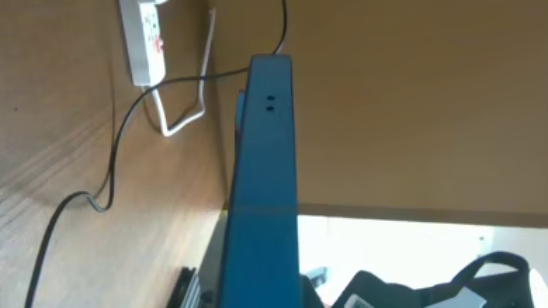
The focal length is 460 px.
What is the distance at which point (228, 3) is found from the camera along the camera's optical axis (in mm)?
905

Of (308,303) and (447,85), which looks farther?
(447,85)

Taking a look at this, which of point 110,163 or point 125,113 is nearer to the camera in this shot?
point 110,163

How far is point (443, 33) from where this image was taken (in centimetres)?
85.6

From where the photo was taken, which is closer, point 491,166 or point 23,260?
point 23,260

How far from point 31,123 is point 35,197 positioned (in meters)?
0.062

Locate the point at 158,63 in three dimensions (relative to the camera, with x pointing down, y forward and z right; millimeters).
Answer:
(-117, 585, -150)

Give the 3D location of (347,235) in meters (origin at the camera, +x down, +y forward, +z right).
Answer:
(0.462, 2.626, 0.420)

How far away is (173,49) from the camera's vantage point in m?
0.707

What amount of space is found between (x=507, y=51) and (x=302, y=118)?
1.370 feet

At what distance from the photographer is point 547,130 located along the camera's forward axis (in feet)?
2.954

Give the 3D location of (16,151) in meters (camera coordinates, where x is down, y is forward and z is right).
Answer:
(-0.002, 0.356, -0.203)

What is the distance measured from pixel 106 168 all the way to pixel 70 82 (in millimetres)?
110

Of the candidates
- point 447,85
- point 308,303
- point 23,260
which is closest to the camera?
point 308,303

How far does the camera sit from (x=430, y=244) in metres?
2.520

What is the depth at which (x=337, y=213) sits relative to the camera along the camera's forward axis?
41.18 inches

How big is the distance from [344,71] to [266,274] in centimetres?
86.9

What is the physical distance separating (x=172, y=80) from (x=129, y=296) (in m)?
0.315

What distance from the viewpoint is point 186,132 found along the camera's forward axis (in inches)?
30.59

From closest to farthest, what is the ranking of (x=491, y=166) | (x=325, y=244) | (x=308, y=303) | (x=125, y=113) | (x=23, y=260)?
(x=308, y=303)
(x=23, y=260)
(x=125, y=113)
(x=491, y=166)
(x=325, y=244)

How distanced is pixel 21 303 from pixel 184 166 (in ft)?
1.379

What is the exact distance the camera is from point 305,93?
0.949 meters

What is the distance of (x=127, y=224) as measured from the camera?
55.7 centimetres
